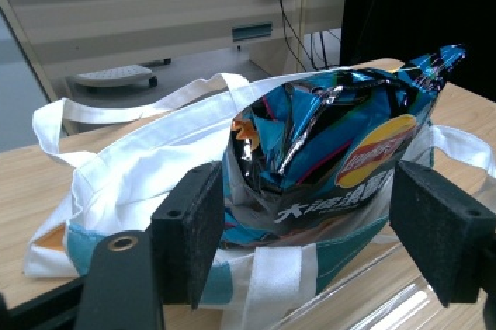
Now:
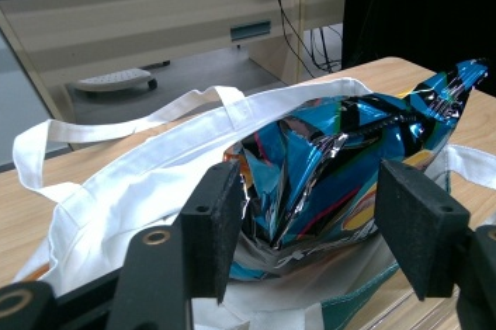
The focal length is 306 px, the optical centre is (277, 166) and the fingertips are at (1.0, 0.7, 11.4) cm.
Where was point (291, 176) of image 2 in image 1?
[294, 122]
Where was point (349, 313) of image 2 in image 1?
[340, 260]
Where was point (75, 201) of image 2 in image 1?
[91, 168]
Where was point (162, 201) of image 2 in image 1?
[168, 176]
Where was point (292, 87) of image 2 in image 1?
[293, 75]
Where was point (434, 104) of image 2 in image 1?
[418, 79]
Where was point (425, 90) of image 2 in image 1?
[411, 68]
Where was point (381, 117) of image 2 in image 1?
[371, 79]
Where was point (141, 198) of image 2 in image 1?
[149, 172]
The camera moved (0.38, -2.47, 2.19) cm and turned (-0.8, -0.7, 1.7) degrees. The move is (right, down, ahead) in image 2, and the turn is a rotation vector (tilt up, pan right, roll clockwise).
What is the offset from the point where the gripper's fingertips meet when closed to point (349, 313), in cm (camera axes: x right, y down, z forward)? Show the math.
Match in image 1: (340, 260)
Lens distortion: small
Without the rotation = (340, 260) rotated by (0.8, 0.7, -1.7) degrees = (346, 254)
Disparity in y = 254 − 313 = -59 px
Pixels from centre = 254 − 166 = 88 px
Depth = (focal length × move down − pixels from centre × move ahead) ÷ disparity = (306 × (-2.47) − 88 × 2.19) ÷ (-59) = (-755.82 − 192.72) ÷ (-59) = -948.54 ÷ (-59) = 16.1 cm
Right of the camera = (x − centre x) × depth ÷ focal length = (349 − 277) × 16.1 ÷ 306 = 3.8 cm
Down from the camera = (y − centre y) × depth ÷ focal length = (313 − 166) × 16.1 ÷ 306 = 7.7 cm
Offset = (right, down, depth) − fingertips = (3.8, 7.7, 16.1) − (1.0, 0.7, 11.4) = (2.8, 7.0, 4.7) cm
Between the fingers? no
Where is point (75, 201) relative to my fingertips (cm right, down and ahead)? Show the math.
Match in image 1: (91, 168)
Lens distortion: small
Without the rotation = (91, 168) rotated by (0.8, 0.7, -1.7) degrees = (96, 169)
Disparity in y = 169 − 201 = -32 px
Pixels from centre = 169 − 166 = 3 px
Depth = (focal length × move down − pixels from centre × move ahead) ÷ disparity = (306 × (-2.47) − 3 × 2.19) ÷ (-32) = (-755.82 − 6.57) ÷ (-32) = -762.39 ÷ (-32) = 23.8 cm
Right of the camera ≈ -15.9 cm
Down from the camera ≈ 2.8 cm
Offset = (right, down, depth) − fingertips = (-15.9, 2.8, 23.8) − (1.0, 0.7, 11.4) = (-16.9, 2.1, 12.4) cm
Between the fingers? no
